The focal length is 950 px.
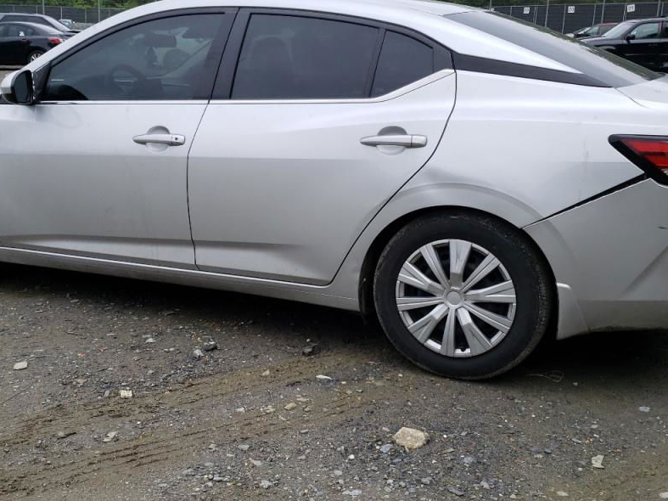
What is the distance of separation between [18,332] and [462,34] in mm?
2667

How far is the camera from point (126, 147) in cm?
468

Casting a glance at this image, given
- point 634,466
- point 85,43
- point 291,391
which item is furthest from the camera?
point 85,43

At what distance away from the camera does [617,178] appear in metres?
3.75

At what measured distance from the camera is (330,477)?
3414 mm

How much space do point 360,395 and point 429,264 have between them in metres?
0.64

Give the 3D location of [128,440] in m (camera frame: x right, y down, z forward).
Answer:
(-0.80, 0.74, 3.69)

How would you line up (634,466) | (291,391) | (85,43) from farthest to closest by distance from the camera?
(85,43) → (291,391) → (634,466)

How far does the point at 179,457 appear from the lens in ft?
11.7

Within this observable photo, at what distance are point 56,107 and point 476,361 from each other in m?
2.55

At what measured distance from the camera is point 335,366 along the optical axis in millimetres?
4454

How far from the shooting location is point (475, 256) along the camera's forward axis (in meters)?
4.04

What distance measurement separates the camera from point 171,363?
14.7 ft

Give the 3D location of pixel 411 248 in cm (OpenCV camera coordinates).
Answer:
(34, -1, 414)

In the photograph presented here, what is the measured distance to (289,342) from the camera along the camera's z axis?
4.77 meters

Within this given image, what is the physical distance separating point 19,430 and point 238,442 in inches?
34.9

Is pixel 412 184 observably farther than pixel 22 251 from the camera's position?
No

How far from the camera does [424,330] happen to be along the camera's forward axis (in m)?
4.18

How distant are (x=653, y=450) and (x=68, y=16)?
4364 centimetres

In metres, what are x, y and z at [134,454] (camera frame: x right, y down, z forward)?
(-0.75, 0.77, 3.57)

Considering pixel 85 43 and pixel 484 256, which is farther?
pixel 85 43

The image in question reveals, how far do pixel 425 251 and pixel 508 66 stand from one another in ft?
2.86

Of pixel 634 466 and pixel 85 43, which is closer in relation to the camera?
pixel 634 466
